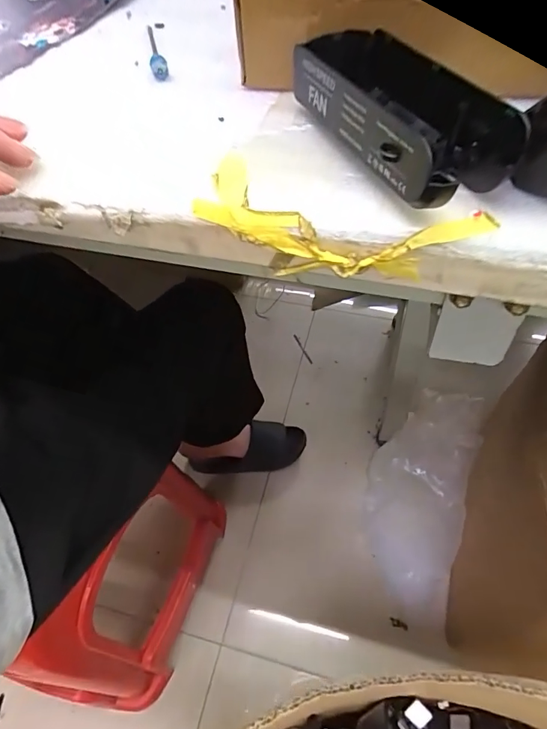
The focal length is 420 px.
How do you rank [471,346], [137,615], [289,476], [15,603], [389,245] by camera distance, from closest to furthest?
[389,245]
[471,346]
[15,603]
[137,615]
[289,476]

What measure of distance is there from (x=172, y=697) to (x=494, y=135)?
840 millimetres

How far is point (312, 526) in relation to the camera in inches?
32.38

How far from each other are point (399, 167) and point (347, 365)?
0.88m

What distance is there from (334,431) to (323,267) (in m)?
0.79

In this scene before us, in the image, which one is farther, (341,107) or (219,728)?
(219,728)

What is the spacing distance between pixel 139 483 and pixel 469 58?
1.320 feet

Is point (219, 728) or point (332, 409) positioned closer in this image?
point (219, 728)

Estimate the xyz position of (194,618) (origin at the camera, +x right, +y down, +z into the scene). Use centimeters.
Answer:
(-13.8, 44.3, 73.8)

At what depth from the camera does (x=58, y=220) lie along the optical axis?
0.639ft

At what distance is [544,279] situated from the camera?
6.22 inches

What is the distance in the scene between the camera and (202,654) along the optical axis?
2.308ft

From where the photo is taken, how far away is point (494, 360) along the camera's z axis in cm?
24.7

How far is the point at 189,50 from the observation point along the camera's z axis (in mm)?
332

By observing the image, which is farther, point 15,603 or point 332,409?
point 332,409

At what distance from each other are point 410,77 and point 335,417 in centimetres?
81.3

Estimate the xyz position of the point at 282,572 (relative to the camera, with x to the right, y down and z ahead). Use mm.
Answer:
(17, 388, 789)

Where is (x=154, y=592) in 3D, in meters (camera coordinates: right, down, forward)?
(-0.214, 0.410, 0.760)

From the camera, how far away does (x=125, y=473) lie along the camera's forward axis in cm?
36.7

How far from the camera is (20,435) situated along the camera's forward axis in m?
0.35

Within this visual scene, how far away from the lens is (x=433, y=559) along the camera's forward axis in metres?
0.71

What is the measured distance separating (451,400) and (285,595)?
1.509ft

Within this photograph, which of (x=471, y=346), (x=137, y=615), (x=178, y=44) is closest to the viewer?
(x=471, y=346)
